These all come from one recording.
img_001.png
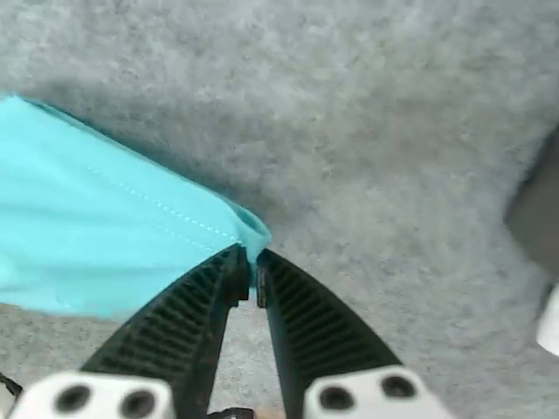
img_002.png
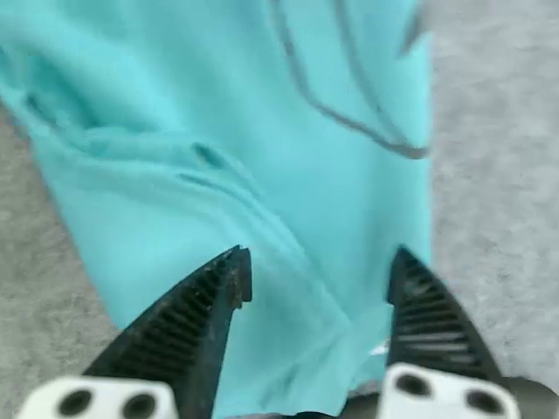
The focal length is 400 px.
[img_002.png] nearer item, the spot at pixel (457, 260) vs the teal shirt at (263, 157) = teal shirt at (263, 157)
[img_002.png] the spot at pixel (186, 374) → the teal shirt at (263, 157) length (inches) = 3.5
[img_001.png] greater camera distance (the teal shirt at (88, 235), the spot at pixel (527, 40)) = teal shirt at (88, 235)
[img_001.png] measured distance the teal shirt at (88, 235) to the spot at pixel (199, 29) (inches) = 3.9
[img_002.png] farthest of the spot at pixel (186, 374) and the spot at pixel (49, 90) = spot at pixel (49, 90)
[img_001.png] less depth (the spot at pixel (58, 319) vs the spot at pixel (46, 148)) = spot at pixel (46, 148)
